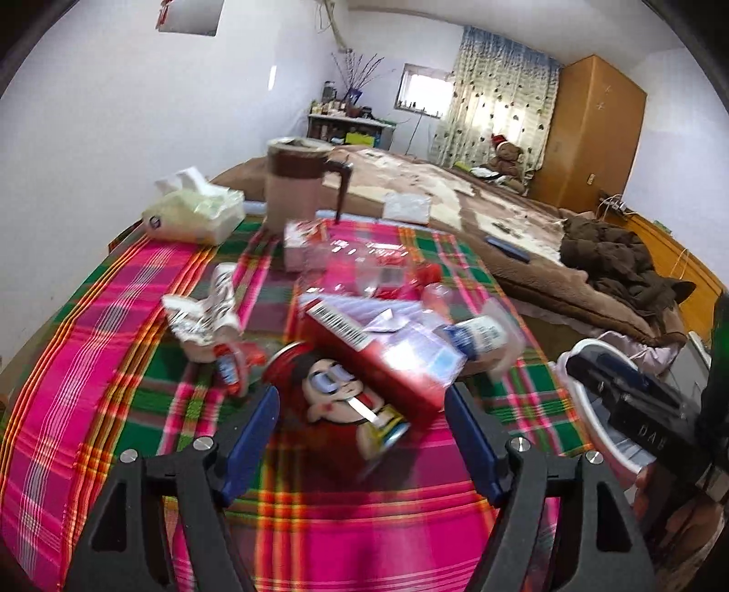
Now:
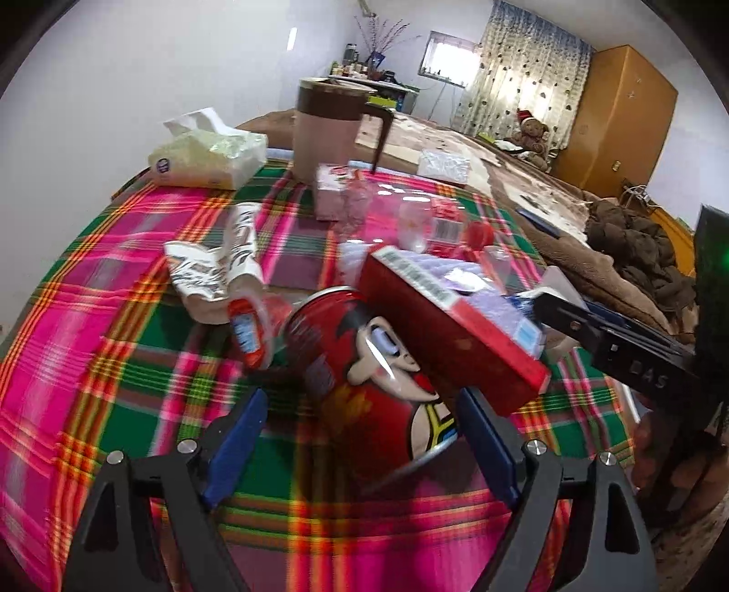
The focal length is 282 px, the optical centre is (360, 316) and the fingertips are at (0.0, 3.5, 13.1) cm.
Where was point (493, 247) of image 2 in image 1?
[433, 286]
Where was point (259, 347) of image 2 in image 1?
[238, 380]
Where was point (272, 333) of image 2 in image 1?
[246, 370]
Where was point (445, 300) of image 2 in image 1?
[361, 342]
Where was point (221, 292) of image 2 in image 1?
[209, 337]
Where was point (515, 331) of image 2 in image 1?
[431, 360]
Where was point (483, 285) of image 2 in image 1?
[406, 324]
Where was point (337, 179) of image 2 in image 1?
[301, 235]
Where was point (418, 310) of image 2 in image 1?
[346, 351]
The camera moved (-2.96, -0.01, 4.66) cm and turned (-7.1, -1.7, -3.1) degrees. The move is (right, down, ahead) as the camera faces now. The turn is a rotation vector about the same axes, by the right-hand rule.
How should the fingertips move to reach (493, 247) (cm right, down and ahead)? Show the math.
In image 1: (433, 286)
Lens distortion: too large to triangulate
Depth ≈ 21.4 cm
Right of the camera ≈ 11.2 cm
Down from the camera ≈ -5.7 cm
From the fingertips = (right, down, depth) - fingertips = (11.2, -5.7, 21.4) - (0.0, 3.5, 13.1) = (11.2, -9.2, 8.3) cm
If I closed now, would that point be between the fingertips? no
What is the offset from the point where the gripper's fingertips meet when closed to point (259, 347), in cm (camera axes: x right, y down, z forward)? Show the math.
In image 1: (238, 380)
Lens distortion: too large to triangulate
Depth ≈ 13.1 cm
Right of the camera ≈ -4.9 cm
Down from the camera ≈ 1.5 cm
From the fingertips = (right, down, depth) - fingertips = (-4.9, 1.5, 13.1) - (0.0, 3.5, 13.1) = (-4.9, -2.0, 0.0) cm
If I closed now, would that point be between the fingertips? no
